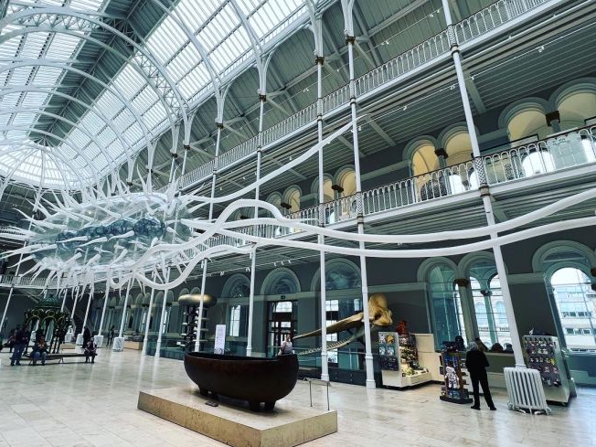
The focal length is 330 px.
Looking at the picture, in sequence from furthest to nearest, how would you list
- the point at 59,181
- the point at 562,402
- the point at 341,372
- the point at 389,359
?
the point at 59,181
the point at 341,372
the point at 389,359
the point at 562,402

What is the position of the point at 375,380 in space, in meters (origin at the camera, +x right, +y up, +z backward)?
(1.95, -4.05, -8.76)

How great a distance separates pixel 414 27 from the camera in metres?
11.6

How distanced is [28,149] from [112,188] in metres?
27.9

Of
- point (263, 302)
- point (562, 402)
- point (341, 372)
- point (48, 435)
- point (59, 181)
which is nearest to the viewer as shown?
point (48, 435)

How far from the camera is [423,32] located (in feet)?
38.1

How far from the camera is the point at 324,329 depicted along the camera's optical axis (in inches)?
351

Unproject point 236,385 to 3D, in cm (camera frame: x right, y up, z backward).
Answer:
(-83, -215, -438)

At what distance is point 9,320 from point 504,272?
32.2 m

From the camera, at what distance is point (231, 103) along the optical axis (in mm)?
16473

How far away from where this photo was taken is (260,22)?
13.6 m

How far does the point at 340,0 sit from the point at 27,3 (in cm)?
1077

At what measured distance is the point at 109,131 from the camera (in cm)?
2110

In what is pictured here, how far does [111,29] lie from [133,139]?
9.45 metres

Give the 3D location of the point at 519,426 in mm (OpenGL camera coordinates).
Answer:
(3285, -3034, -5238)

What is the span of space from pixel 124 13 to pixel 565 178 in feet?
58.4

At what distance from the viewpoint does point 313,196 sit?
14.2 meters

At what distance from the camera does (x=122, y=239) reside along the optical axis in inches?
118

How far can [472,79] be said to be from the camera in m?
9.23

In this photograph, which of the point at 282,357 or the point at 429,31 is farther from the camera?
the point at 429,31

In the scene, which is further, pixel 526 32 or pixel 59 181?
pixel 59 181

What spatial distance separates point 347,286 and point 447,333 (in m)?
3.66

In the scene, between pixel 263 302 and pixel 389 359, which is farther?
pixel 263 302
